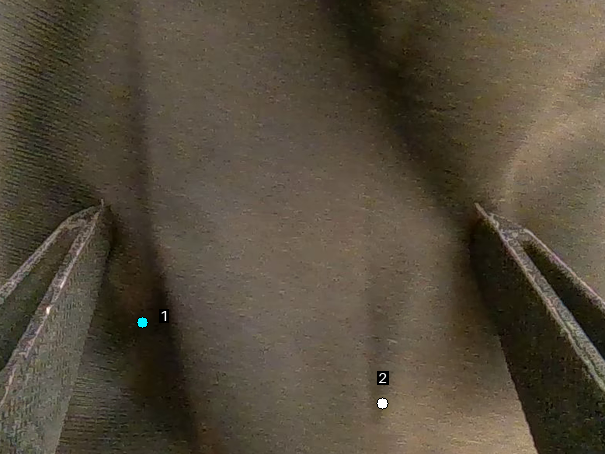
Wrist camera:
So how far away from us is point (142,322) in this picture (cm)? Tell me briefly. Looks like 12.4 centimetres.
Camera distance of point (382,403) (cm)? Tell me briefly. That's 13.8 centimetres.
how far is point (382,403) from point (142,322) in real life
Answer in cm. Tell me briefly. It comes to 6.8 centimetres.
